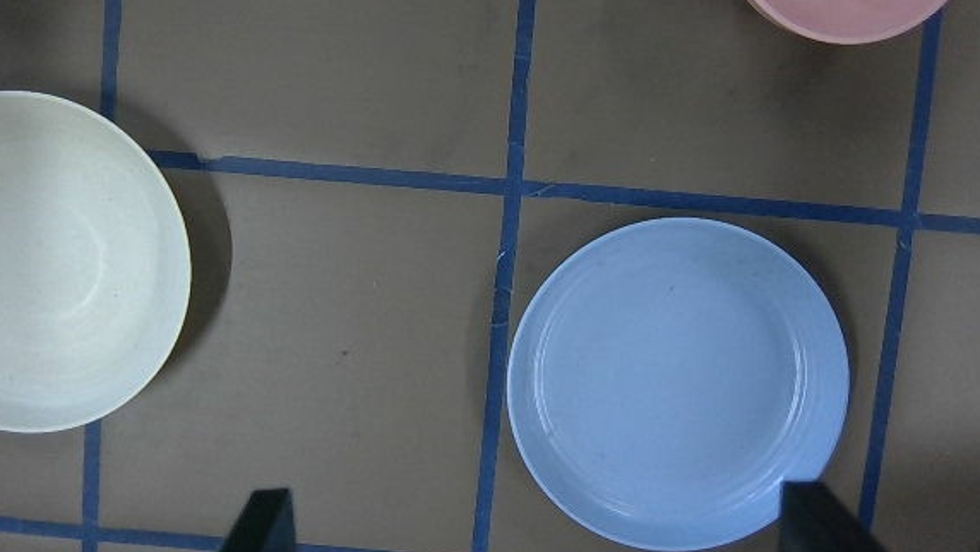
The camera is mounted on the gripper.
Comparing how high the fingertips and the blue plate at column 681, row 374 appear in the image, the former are lower.
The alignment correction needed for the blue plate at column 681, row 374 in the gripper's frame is 11 centimeters to the right and 7 centimeters down.
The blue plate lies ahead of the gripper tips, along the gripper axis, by 32 centimeters.
